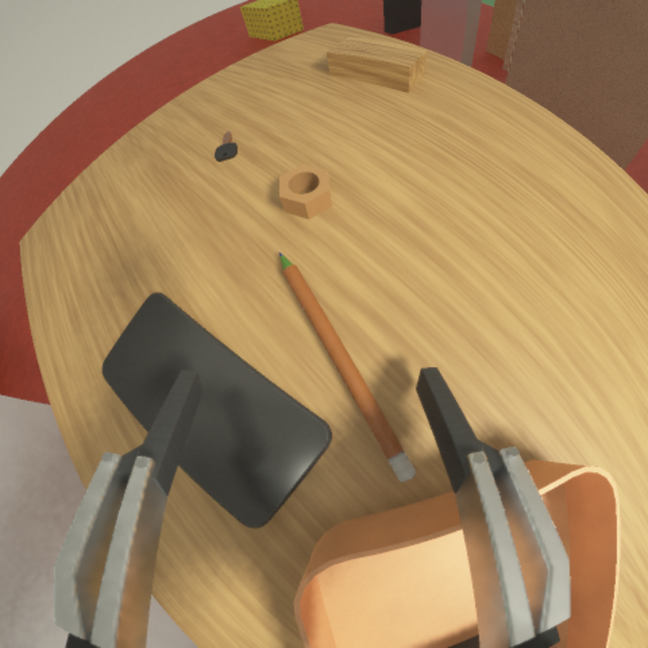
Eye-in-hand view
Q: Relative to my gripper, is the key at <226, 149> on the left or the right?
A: left
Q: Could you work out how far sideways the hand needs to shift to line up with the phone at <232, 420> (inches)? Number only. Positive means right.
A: -1.6
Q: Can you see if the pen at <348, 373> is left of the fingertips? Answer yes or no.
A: No.
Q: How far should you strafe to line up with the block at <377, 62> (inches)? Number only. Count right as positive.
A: 2.6
